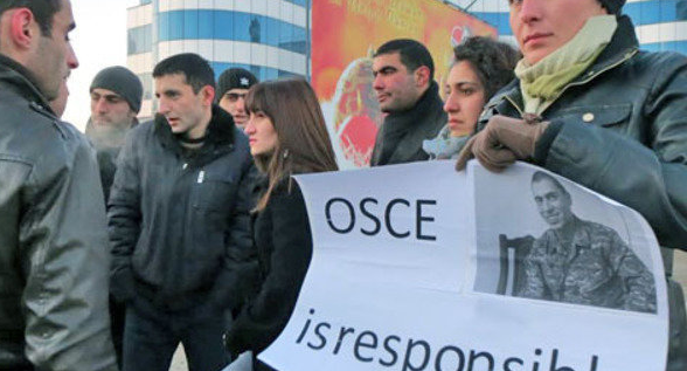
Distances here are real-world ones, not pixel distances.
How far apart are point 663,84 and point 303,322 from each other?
0.92 metres

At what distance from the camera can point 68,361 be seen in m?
1.42

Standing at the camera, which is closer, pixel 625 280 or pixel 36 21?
pixel 625 280

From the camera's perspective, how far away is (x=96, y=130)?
12.6 feet

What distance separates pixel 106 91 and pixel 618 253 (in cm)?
338

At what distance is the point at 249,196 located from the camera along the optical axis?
10.3ft

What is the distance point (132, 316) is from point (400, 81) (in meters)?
2.15

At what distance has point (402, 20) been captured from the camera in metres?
7.48

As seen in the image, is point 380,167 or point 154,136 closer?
point 380,167

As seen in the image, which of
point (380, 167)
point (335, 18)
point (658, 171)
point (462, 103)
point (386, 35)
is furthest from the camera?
point (386, 35)

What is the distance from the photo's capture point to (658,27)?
3733 cm

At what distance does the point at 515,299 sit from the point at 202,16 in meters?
34.1

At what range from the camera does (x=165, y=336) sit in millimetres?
3092

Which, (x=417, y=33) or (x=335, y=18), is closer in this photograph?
(x=335, y=18)

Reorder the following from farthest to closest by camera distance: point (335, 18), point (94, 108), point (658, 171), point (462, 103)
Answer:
1. point (335, 18)
2. point (94, 108)
3. point (462, 103)
4. point (658, 171)

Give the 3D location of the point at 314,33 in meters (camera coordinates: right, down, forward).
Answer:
(-0.24, -1.27, 5.43)

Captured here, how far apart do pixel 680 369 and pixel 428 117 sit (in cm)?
285

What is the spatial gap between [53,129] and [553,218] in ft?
3.62

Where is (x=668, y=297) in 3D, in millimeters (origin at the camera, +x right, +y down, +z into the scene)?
(634, 219, 1262)

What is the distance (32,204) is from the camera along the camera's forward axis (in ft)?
4.68

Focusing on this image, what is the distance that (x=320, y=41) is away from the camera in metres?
5.46

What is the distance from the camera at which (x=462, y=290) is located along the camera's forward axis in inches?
51.9

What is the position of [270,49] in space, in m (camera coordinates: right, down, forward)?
(-3.82, -7.09, 34.10)
